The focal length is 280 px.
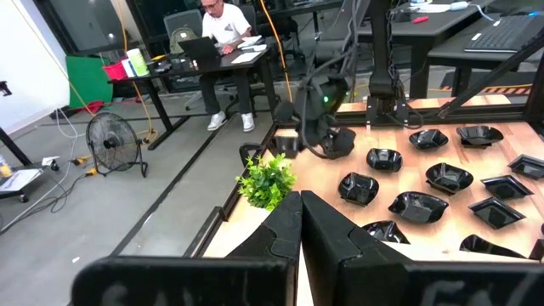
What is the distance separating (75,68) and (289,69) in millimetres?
2748

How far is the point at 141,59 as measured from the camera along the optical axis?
2208 millimetres

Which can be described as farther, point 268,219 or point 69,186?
point 69,186

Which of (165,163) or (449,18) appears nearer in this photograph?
(449,18)

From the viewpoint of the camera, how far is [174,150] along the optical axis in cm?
255.9

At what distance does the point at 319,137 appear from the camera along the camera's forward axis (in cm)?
57.9

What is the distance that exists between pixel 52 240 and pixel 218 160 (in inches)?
48.71

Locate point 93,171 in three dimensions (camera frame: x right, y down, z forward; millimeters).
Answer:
(-1651, 139, 2483)

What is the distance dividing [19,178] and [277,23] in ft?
10.037

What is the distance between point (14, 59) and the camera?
129.89 inches

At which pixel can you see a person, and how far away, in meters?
(223, 20), 2.399 meters

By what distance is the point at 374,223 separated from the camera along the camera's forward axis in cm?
51.8

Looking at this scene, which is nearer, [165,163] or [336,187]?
[336,187]

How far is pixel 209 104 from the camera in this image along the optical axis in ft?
8.801

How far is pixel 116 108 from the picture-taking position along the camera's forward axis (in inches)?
150.20

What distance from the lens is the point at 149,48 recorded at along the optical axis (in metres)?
3.509

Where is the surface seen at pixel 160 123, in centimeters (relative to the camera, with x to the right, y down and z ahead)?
(-128.9, -36.5, 309.6)

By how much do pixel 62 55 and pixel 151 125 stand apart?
1.863 meters
